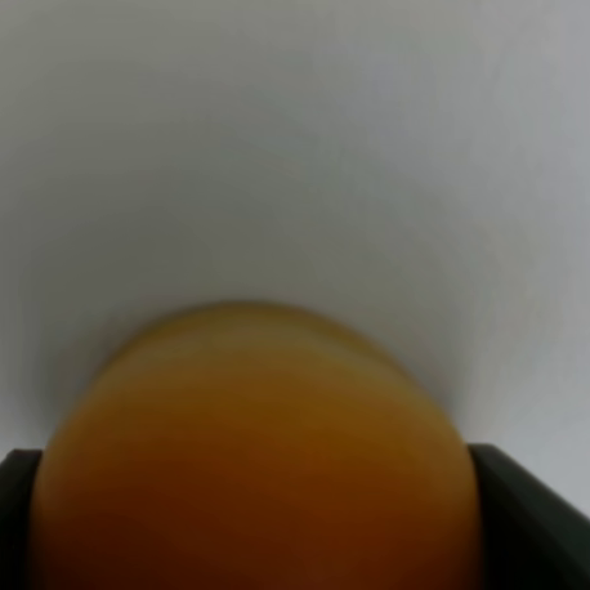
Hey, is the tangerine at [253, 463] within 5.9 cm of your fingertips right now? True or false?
True
